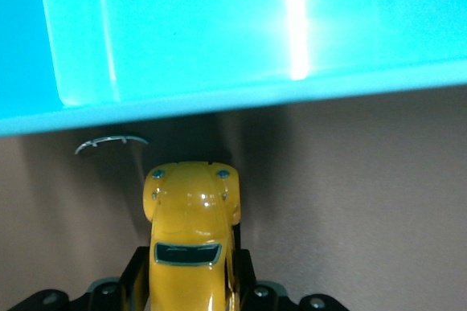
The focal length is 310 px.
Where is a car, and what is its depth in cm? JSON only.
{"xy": [190, 196], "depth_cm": 13.9}
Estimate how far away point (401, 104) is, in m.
0.149
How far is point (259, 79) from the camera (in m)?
0.157
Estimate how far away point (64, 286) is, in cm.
18.5
